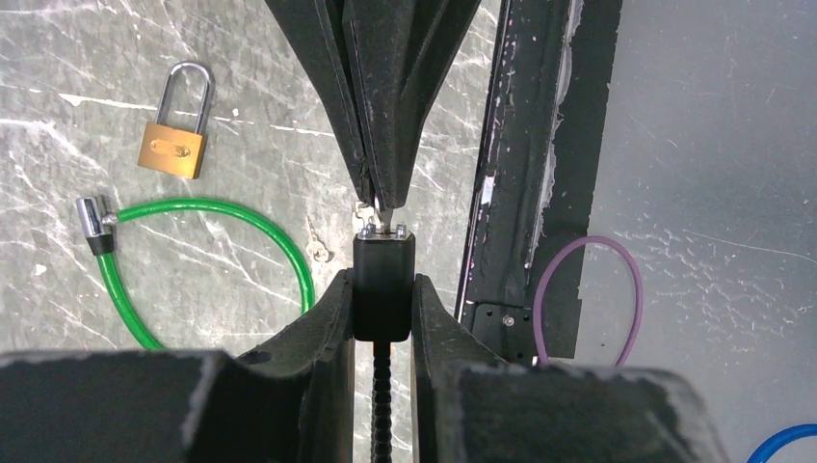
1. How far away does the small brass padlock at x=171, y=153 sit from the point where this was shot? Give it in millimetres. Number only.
411
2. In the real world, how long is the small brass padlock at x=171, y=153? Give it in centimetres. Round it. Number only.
12
